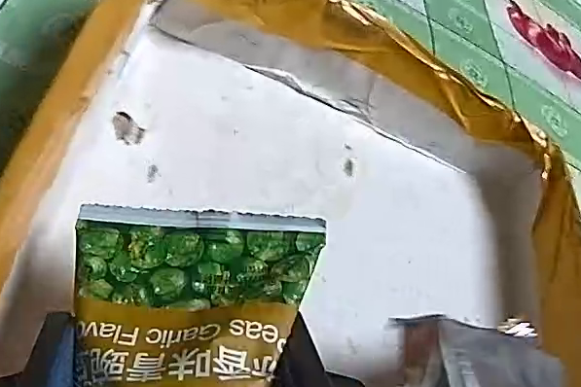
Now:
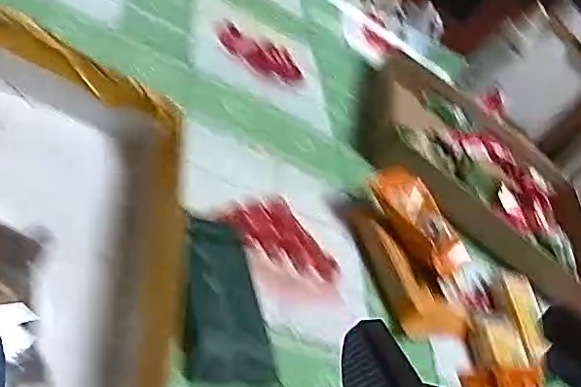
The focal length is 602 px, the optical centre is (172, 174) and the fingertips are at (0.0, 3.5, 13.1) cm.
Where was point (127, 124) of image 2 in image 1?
[494, 163]
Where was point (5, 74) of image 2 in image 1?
[346, 90]
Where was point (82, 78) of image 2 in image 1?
[450, 103]
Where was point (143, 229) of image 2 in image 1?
[529, 302]
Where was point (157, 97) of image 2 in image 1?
[533, 131]
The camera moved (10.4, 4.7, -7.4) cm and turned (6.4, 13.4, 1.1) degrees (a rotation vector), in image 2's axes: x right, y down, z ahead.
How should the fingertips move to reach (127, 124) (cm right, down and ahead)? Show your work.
Match in image 1: (494, 163)
Lens distortion: too large to triangulate
Depth by eye ≈ 32.6 cm
Right of the camera = (x - centre x) * depth / focal length = (127 - 172) * 32.6 / 602 = -2.4 cm
Down from the camera = (y - centre y) * depth / focal length = (124 - 174) * 32.6 / 602 = -2.7 cm
From the fingertips = (right, down, depth) - fingertips = (-2.4, -2.7, 32.6) - (0.0, 3.5, 13.1) = (-2.4, -6.2, 19.5) cm
Is that point where the fingertips would close? no
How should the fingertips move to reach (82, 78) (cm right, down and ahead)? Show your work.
Match in image 1: (450, 103)
Lens distortion: too large to triangulate
Depth by eye ≈ 31.6 cm
Right of the camera = (x - centre x) * depth / focal length = (82 - 172) * 31.6 / 602 = -4.7 cm
Down from the camera = (y - centre y) * depth / focal length = (78 - 174) * 31.6 / 602 = -5.0 cm
From the fingertips = (right, down, depth) - fingertips = (-4.7, -5.0, 31.6) - (0.0, 3.5, 13.1) = (-4.7, -8.5, 18.5) cm
Is that point where the fingertips would close? no
